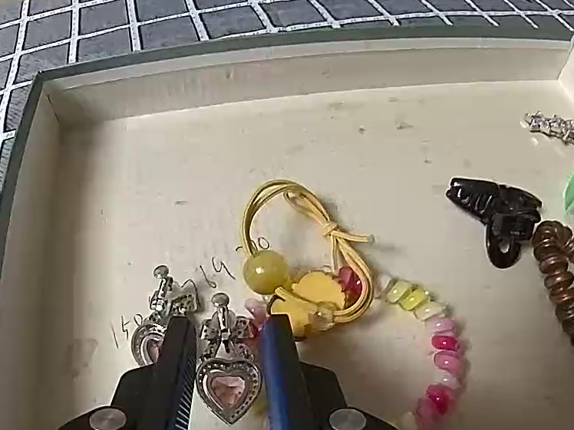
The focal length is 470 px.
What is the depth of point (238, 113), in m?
0.214
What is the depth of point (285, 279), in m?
0.140
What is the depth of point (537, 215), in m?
0.150
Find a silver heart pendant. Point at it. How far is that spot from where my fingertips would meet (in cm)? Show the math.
Where the fingertips would meet: at (230, 331), depth ≈ 13.1 cm
Silver heart pendant: at (227, 385), depth ≈ 13.0 cm
Ahead = object depth − fingertip depth = 13.0 − 13.1 = -0.1 cm
Right of the fingertips ≈ -0.1 cm
Down from the fingertips ≈ 1.6 cm
Straight-line distance = √(ahead² + right² + down²) = √((-0.1)² + (-0.1)² + 1.6²) = 1.6 cm
